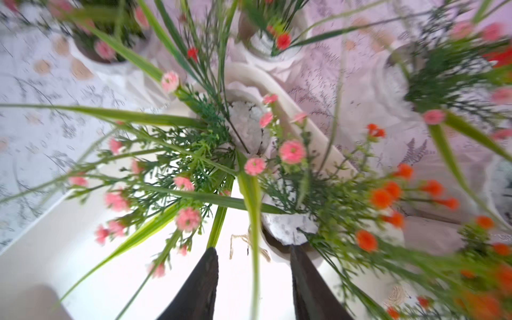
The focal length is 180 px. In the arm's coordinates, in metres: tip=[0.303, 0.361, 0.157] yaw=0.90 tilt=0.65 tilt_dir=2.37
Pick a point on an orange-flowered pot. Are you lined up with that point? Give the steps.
Orange-flowered pot: pixel (288, 227)
Going straight down, the gripper lands at: (250, 244)
Offset right in the picture ≈ 0.037 m
Offset up in the picture ≈ 0.004 m
Picture right, in the arm's axes = (cos(yaw), sin(yaw)) = (cos(0.90), sin(0.90)) = (0.622, 0.783)
Picture up, in the arm's axes = (-sin(yaw), cos(yaw)) = (-0.783, 0.622)
Move = offset right × picture right + offset up × picture up = 0.037 × (0.622, 0.783) + 0.004 × (-0.783, 0.622) = (0.020, 0.031) m
Goal = tip + move = (0.303, 0.361) + (0.020, 0.031) = (0.323, 0.392) m
Length of the move = √(0.020² + 0.031²) = 0.037 m
Lined up (within 0.02 m)? 0.037 ≥ 0.02, so no
